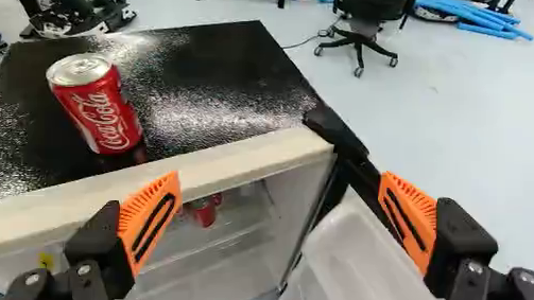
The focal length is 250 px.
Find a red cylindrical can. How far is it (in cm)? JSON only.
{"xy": [84, 80], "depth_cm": 23.3}
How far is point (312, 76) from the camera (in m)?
1.869
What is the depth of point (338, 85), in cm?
181.9
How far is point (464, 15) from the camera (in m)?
2.684
